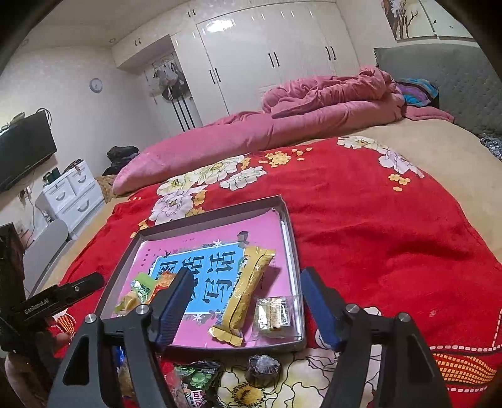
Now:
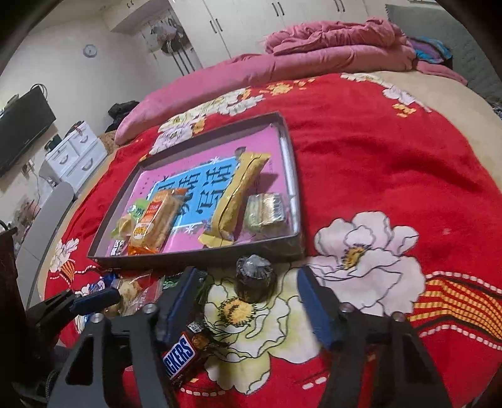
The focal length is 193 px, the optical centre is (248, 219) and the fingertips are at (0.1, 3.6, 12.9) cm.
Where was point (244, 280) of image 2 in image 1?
[256, 374]
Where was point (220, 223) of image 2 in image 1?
[231, 322]
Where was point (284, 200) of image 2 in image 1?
[289, 303]
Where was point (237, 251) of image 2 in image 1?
[249, 351]
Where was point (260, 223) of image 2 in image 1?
[268, 327]
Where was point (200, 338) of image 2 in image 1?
out of view
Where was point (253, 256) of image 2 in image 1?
[264, 357]
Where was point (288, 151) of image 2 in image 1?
[290, 242]
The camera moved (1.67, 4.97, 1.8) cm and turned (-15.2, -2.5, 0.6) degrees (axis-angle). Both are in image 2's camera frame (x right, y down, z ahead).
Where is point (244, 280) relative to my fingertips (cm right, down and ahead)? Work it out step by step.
In image 1: (256, 374)
Lens distortion: too large to triangulate
Depth ≈ 13.5 cm
Right of the camera = (x - centre x) · depth / focal length = (244 - 248) · 13.5 / 193 = -0.3 cm
Down from the camera = (y - centre y) · depth / focal length = (280 - 219) · 13.5 / 193 = 4.3 cm
From the fingertips = (right, down, depth) - fingertips = (-0.3, 4.3, 13.5) - (0.1, 3.6, 12.9) = (-0.4, 0.7, 0.6) cm
Would closing now pinch that exact spot? yes
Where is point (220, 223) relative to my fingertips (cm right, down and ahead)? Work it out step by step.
In image 1: (231, 322)
Lens distortion: too large to triangulate
Depth ≈ 17.2 cm
Right of the camera = (x - centre x) · depth / focal length = (220 - 248) · 17.2 / 193 = -2.5 cm
Down from the camera = (y - centre y) · depth / focal length = (223 - 219) · 17.2 / 193 = 0.4 cm
From the fingertips = (right, down, depth) - fingertips = (-2.5, 0.4, 17.2) - (0.1, 3.6, 12.9) = (-2.6, -3.2, 4.3) cm
Would closing now pinch that exact spot? no
